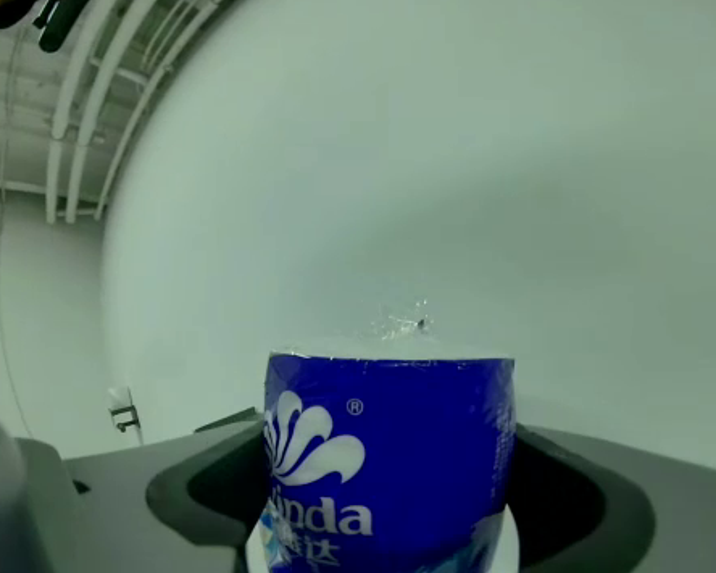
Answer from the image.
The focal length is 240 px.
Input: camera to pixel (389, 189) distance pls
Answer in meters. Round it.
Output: 0.21
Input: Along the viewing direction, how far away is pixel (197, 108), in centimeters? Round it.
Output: 50
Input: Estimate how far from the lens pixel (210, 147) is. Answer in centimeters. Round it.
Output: 43
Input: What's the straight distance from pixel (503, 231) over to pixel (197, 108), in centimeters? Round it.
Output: 75
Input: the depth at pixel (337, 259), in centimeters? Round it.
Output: 24
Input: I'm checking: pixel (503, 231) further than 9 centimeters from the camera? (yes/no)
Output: Yes
